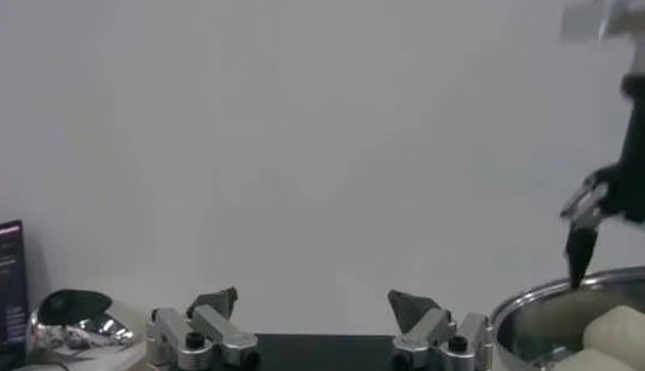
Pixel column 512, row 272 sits 664 mm from the camera.
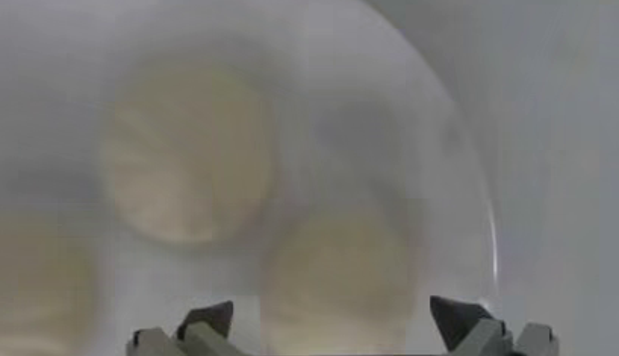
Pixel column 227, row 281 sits 241 mm from the camera.
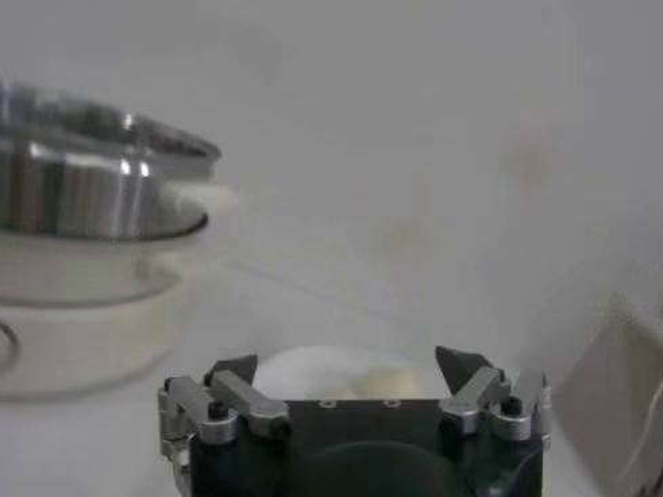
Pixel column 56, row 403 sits 329 mm from the camera.
